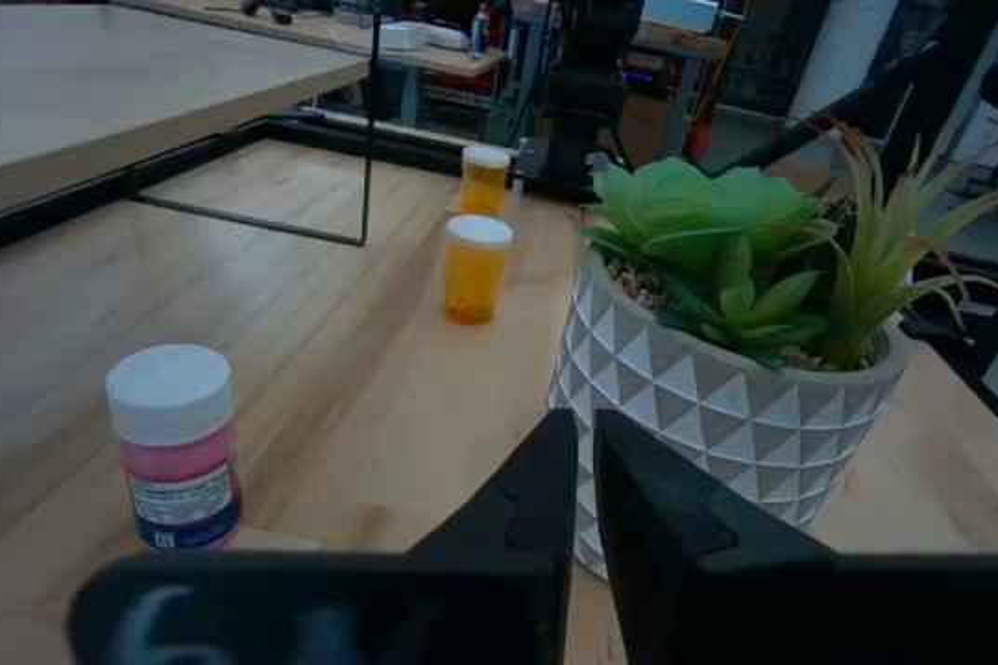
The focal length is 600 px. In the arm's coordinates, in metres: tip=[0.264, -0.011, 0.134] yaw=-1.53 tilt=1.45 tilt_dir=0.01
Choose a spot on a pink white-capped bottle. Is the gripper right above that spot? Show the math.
Pink white-capped bottle: at (176, 449)
Where the gripper would land: below the picture
Gap right in the picture ≈ -0.120 m
Gap up in the picture ≈ 0.075 m
Picture right, in the arm's axes = (cos(yaw), sin(yaw)) = (cos(-1.53), sin(-1.53)) = (0.041, -0.999)
Picture up, in the arm's axes = (-sin(yaw), cos(yaw)) = (0.999, 0.041)
Move = gap right × picture right + gap up × picture up = -0.120 × (0.041, -0.999) + 0.075 × (0.999, 0.041) = (0.070, 0.123) m
Goal = tip + move = (0.264, -0.011) + (0.070, 0.123) = (0.334, 0.112) m
Distance to move = √(0.070² + 0.123²) = 0.142 m
Lined up (within 0.02 m)? 0.142 ≥ 0.02, so no
